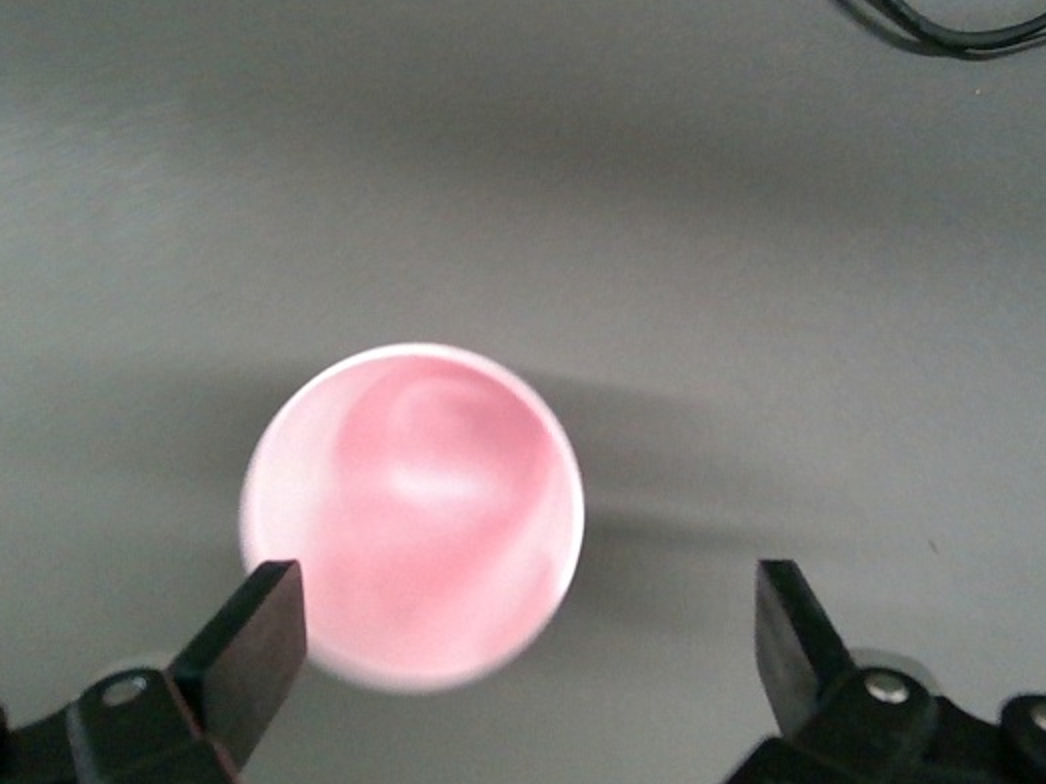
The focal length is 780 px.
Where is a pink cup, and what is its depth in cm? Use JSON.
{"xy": [415, 473], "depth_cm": 23.5}
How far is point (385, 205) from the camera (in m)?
0.256
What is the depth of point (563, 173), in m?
0.256
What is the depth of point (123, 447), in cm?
25.6
